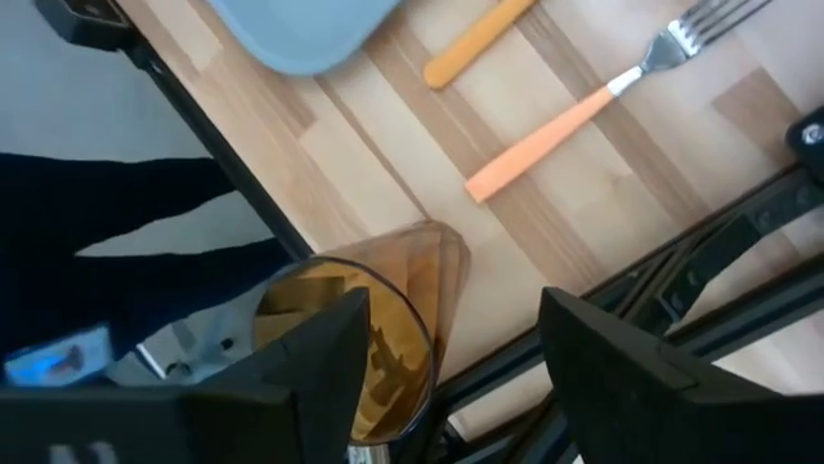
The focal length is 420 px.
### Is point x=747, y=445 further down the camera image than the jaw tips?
yes

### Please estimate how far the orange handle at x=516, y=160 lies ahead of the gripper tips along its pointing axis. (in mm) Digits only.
196

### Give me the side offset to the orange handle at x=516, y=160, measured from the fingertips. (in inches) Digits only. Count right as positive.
2.4

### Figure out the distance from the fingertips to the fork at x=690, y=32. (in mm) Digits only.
247

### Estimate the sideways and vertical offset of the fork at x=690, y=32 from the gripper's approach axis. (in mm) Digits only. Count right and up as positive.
153, 82

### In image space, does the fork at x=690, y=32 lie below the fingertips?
no

